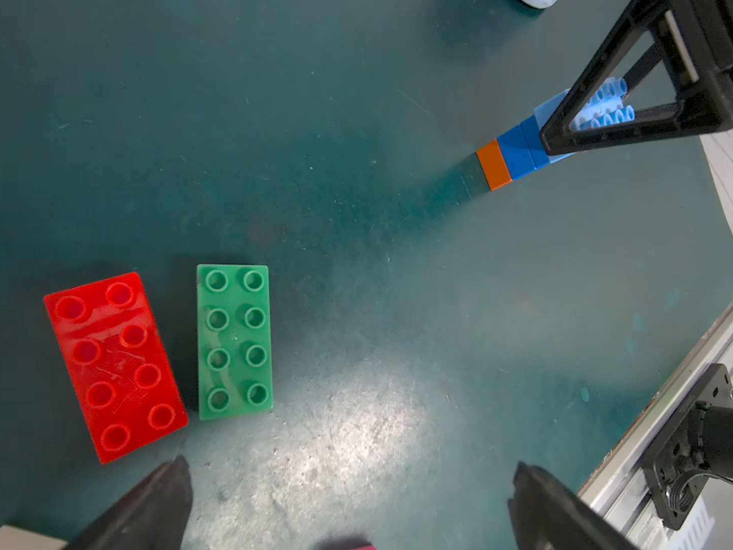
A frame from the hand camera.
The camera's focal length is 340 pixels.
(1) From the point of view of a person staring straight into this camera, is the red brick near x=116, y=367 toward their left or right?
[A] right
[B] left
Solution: [A] right
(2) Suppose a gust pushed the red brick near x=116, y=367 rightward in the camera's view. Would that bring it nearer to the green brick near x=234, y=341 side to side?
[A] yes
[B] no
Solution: [A] yes
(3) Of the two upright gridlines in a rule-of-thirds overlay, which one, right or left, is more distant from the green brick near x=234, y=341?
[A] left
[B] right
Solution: [B] right
